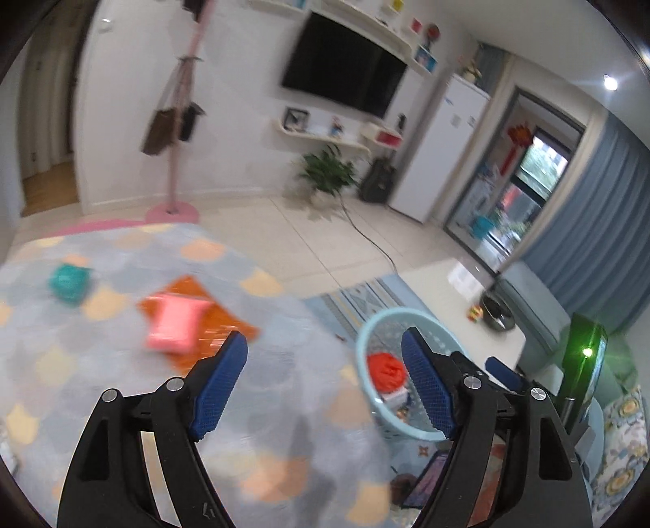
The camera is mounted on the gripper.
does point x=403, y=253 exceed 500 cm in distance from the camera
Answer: No
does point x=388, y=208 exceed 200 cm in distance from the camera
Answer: Yes
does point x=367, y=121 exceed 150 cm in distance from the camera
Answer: Yes
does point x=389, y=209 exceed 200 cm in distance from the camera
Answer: Yes
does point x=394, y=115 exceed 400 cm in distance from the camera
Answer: No
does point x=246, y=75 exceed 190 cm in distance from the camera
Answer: No
